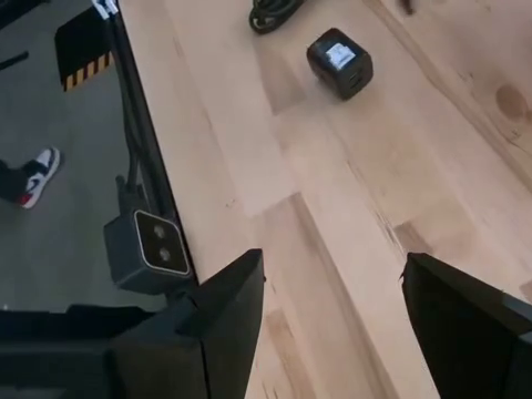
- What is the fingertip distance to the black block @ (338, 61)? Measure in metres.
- Distance is 0.18 metres.
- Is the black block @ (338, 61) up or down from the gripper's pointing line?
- You'd move up.
